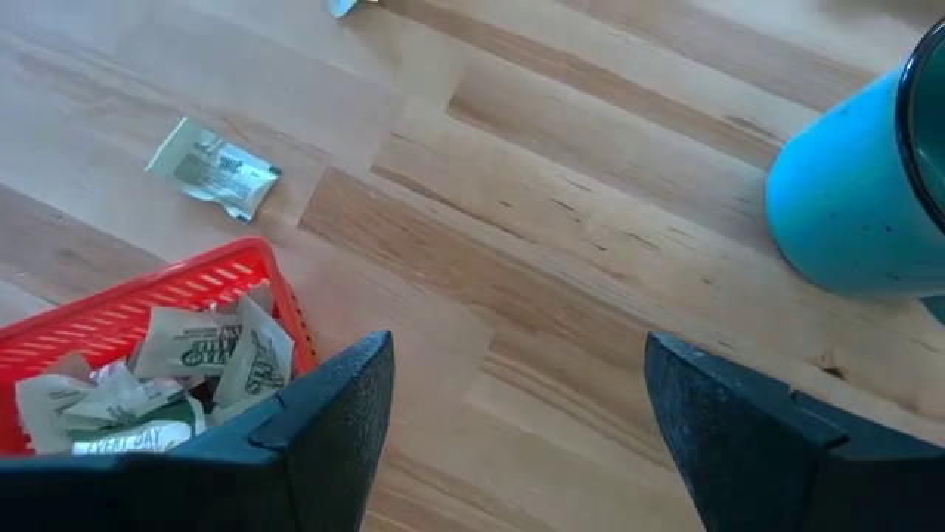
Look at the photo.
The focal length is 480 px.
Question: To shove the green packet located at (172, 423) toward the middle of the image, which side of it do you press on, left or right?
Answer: left

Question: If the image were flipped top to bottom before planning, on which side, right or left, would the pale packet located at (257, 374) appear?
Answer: left

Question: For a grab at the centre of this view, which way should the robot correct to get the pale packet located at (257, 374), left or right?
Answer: left

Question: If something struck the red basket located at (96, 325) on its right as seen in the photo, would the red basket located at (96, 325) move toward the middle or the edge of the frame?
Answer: the edge

